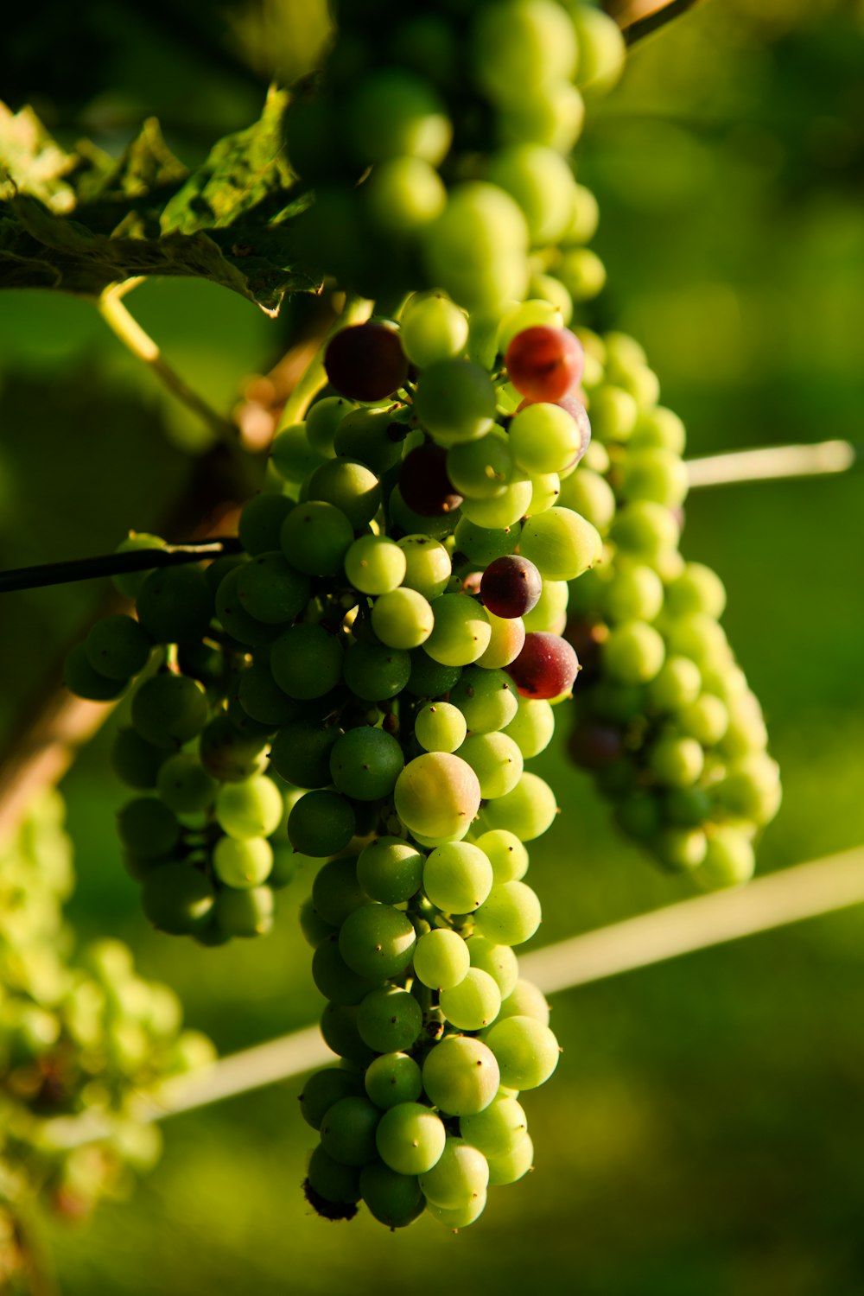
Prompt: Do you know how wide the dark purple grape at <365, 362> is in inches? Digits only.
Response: 0.4

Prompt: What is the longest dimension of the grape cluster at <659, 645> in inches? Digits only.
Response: 4.3

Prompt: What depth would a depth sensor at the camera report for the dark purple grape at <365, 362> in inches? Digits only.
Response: 8.3

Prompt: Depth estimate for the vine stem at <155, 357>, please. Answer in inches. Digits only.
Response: 11.1

